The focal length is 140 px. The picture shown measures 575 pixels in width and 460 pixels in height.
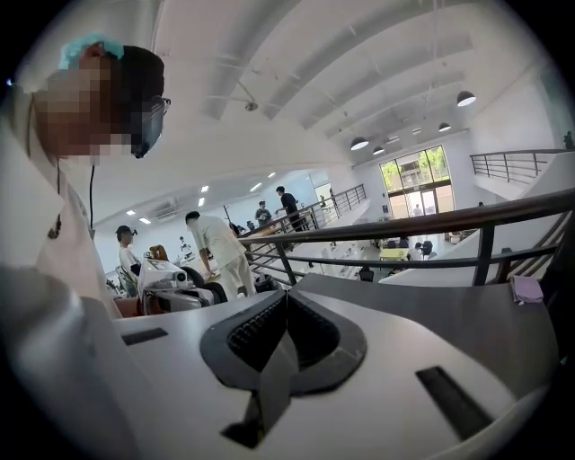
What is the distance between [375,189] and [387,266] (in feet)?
19.544

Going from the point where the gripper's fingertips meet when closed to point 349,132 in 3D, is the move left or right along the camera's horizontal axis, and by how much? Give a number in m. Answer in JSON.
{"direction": "right", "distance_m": 2.180}

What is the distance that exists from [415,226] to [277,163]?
3.192 m

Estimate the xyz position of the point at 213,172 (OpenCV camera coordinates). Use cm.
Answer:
(-139.2, -101.4, 225.1)

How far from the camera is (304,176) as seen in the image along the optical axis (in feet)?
16.945

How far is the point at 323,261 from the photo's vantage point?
907 millimetres

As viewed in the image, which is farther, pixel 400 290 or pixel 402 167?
pixel 402 167

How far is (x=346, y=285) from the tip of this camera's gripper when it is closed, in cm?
65.2

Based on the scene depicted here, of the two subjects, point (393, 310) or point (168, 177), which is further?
point (168, 177)

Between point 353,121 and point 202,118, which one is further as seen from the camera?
point 353,121

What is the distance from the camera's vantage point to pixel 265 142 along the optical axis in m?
2.888

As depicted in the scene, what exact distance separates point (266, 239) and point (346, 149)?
5.682 m

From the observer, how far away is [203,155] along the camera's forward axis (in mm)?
2108

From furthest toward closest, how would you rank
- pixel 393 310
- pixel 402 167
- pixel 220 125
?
pixel 402 167, pixel 220 125, pixel 393 310

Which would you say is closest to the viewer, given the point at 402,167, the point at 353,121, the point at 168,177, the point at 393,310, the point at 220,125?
the point at 393,310

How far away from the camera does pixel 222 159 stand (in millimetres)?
2337

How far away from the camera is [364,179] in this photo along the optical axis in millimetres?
5322

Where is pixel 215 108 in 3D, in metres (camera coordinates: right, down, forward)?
(-1.349, -2.203, 1.854)

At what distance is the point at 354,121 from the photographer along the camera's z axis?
350.2 centimetres

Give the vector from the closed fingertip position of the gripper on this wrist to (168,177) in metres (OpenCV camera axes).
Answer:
(-1.987, -0.886, 1.655)

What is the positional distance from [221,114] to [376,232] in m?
3.123

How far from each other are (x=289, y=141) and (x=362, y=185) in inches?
153.68

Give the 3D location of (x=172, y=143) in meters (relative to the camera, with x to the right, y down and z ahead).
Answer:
(-2.020, -1.476, 1.732)

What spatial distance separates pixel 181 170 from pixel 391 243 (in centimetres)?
674.6

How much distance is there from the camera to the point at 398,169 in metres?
4.569

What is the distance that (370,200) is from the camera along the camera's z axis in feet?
17.841

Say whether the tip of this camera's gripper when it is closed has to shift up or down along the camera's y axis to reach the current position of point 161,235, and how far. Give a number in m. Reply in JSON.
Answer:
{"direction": "down", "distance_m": 0.265}
